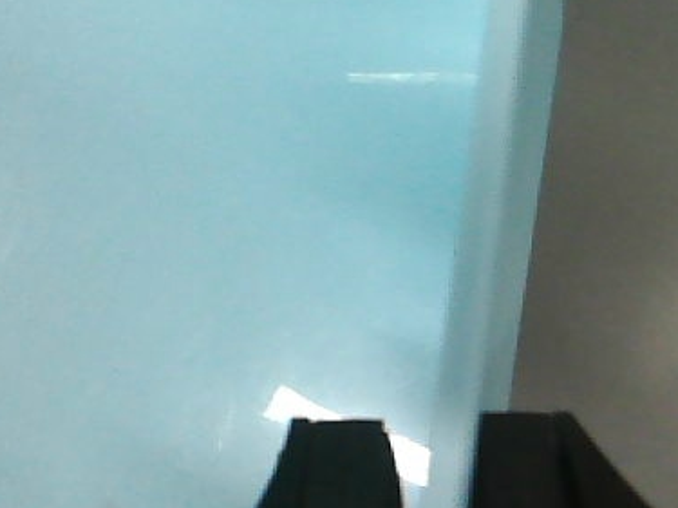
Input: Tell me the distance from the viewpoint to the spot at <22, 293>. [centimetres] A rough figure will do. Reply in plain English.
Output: 22 centimeters.
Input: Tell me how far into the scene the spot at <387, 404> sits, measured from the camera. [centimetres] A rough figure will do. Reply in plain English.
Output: Depth: 21 centimeters.
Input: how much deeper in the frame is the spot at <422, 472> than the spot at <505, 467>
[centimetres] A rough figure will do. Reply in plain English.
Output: 11 centimeters, approximately.
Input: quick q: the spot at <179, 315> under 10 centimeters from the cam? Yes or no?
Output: no
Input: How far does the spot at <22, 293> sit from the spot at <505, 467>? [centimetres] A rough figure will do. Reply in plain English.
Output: Best guess: 16 centimeters.
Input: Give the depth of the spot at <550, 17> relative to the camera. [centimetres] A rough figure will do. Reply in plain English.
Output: Depth: 19 centimeters.
